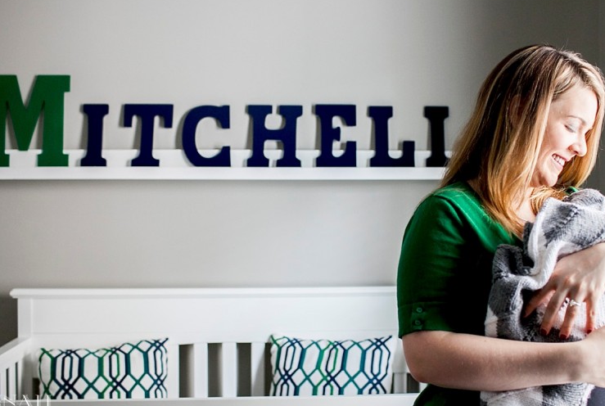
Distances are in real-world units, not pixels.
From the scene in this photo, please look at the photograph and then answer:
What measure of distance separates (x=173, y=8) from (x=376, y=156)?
2.68 ft

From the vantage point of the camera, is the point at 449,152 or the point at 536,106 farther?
the point at 449,152

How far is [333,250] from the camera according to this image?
227cm

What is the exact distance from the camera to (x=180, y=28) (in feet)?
7.38

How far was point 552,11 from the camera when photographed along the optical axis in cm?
223

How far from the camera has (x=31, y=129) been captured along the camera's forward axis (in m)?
2.24

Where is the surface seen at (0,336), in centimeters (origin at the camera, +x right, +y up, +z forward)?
(-99, -43, 229)

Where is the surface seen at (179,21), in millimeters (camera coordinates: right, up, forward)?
(-398, 590, 2250)

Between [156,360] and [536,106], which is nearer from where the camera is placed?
[536,106]

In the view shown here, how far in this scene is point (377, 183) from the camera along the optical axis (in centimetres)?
227

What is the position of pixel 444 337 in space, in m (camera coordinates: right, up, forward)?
(0.18, -0.17, 0.86)

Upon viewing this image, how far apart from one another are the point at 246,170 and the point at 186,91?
34 centimetres

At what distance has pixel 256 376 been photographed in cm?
219

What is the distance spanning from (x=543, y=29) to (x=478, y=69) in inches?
9.8

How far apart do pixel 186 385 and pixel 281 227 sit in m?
0.60

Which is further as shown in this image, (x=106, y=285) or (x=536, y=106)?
(x=106, y=285)

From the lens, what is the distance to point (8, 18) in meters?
2.26

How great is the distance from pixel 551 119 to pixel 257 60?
1.44 m

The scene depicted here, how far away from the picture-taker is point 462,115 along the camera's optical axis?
7.38 feet

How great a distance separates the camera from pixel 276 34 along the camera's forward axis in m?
2.24

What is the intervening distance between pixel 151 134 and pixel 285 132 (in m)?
0.43
